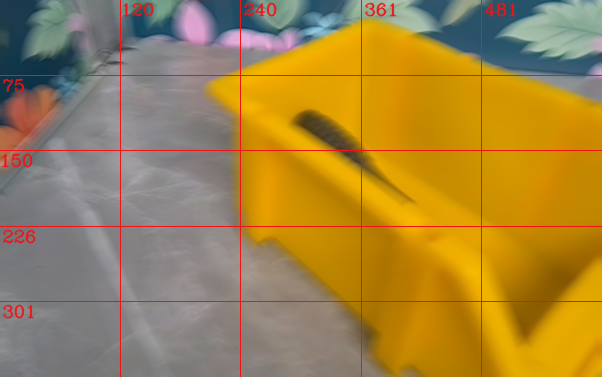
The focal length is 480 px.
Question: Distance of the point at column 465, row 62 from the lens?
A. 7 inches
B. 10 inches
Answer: B

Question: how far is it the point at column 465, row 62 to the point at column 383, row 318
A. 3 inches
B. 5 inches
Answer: B

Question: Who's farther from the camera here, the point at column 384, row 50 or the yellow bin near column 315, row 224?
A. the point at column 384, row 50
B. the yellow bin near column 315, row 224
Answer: A

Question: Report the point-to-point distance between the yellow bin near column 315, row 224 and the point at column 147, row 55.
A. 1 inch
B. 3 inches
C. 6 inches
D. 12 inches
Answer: D

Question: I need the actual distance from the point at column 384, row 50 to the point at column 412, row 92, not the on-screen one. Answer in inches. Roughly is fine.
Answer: 1 inch

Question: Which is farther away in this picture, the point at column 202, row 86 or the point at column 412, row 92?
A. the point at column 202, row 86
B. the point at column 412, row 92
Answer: A

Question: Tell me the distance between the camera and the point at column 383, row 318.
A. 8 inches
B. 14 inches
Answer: A

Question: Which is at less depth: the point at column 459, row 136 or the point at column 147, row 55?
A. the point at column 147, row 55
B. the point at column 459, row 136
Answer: B

